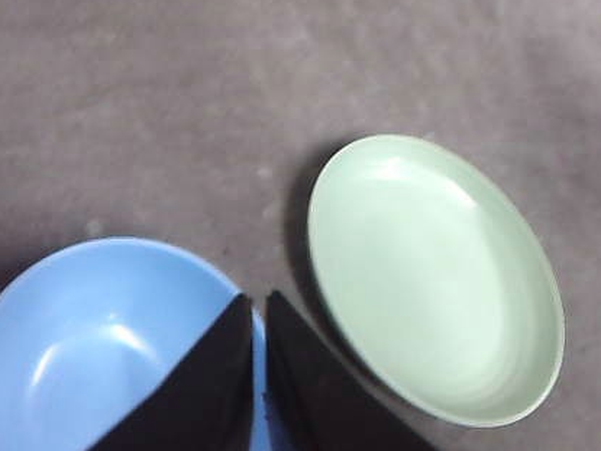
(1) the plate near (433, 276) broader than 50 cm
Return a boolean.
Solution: false
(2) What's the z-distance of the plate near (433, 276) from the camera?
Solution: Its depth is about 45 cm.
